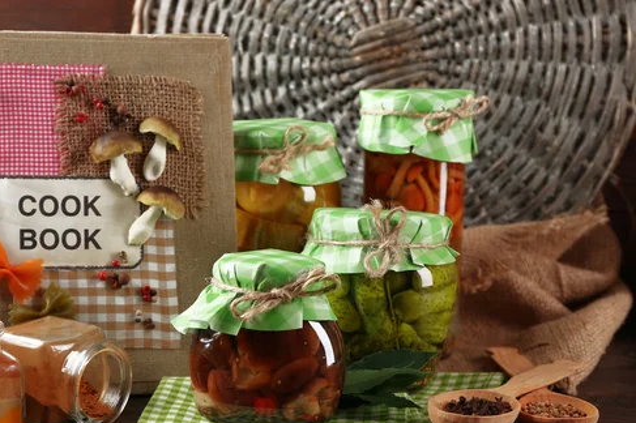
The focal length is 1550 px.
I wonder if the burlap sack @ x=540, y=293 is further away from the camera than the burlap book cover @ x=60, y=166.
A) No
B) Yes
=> B) Yes
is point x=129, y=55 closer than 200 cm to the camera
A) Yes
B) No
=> A) Yes
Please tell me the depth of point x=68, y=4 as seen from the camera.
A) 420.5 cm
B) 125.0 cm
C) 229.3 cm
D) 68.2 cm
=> B) 125.0 cm
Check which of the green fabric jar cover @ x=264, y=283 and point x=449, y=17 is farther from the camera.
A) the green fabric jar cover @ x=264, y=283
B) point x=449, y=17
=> B) point x=449, y=17
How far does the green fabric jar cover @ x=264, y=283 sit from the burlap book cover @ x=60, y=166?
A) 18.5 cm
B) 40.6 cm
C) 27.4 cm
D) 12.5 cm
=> A) 18.5 cm
